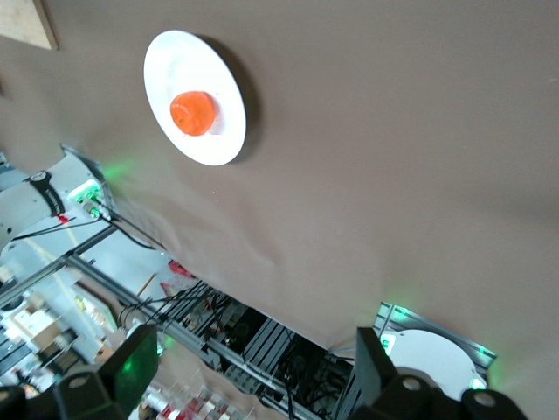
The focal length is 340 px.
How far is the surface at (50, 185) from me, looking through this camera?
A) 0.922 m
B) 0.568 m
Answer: A
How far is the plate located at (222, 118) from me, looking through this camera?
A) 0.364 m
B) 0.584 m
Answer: B
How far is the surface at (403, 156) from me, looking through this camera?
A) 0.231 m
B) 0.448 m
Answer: B
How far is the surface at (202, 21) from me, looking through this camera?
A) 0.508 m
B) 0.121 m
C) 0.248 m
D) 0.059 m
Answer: A
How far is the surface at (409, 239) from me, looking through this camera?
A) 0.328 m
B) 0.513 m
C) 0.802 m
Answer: B
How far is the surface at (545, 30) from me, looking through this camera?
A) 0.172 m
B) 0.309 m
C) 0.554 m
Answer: B
